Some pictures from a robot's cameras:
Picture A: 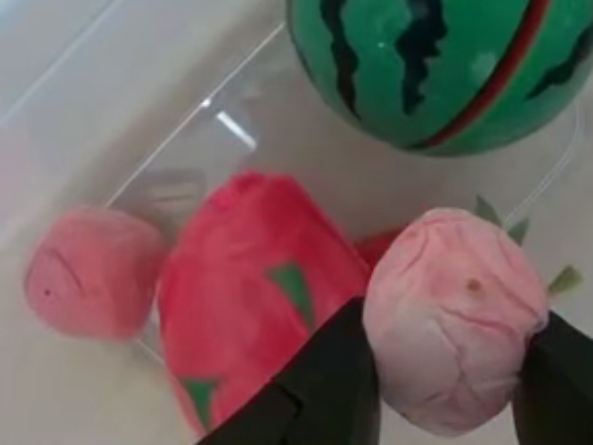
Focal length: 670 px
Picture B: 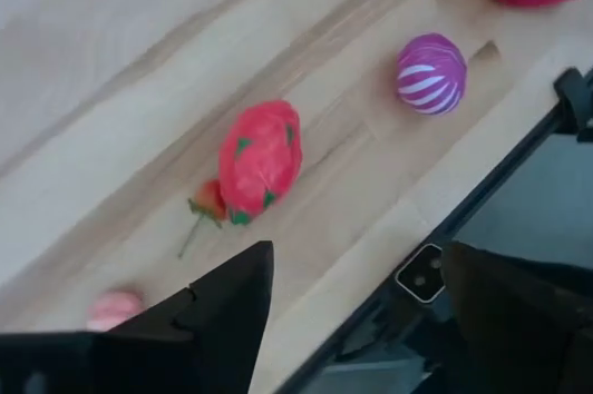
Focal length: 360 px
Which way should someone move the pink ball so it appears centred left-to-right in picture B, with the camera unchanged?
left

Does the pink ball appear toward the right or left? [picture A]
right

